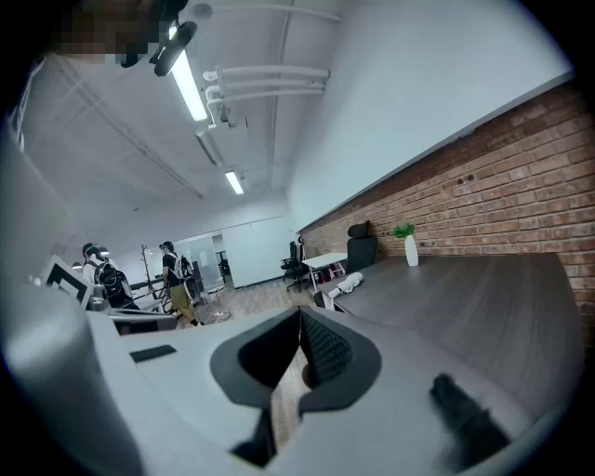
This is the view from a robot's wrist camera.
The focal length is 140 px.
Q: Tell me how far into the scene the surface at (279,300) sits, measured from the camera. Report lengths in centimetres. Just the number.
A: 275.5
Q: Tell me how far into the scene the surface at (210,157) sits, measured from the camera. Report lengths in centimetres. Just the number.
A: 197.8
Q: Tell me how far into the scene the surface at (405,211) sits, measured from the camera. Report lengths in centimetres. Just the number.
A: 97.9
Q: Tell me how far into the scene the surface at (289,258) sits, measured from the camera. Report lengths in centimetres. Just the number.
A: 457.5
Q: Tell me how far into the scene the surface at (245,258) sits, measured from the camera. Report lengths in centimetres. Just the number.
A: 440.4
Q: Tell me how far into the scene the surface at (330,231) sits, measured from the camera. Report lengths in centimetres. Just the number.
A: 245.5
